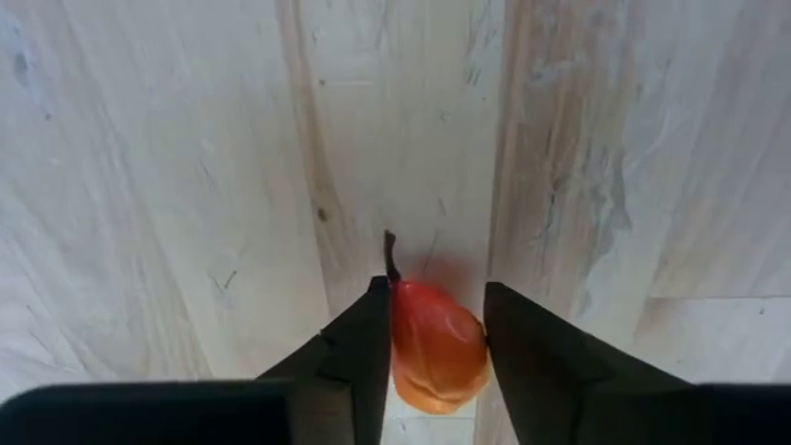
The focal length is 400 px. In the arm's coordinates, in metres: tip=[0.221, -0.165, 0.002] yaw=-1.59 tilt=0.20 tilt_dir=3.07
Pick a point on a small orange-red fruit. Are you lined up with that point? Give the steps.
Small orange-red fruit: at (435, 349)
Spot straight below the gripper: (435, 296)
Offset right in the picture: about -0.001 m
Offset up in the picture: about -0.004 m
Picture right, in the arm's axes = (cos(yaw), sin(yaw)) = (cos(-1.59), sin(-1.59)) = (-0.019, -1.000)
Picture up, in the arm's axes = (-sin(yaw), cos(yaw)) = (1.000, -0.019)
Move = offset right * picture right + offset up * picture up = -0.001 * (-0.019, -1.000) + (-0.004) * (1.000, -0.019) = (-0.004, 0.001) m
New position = tip + move = (0.221, -0.165) + (-0.004, 0.001) = (0.217, -0.164) m
Distance to move = sqrt((-0.004)^2 + 0.001^2) = 0.004 m
Lined up (within 0.02 m)? 0.004 < 0.02, so yes
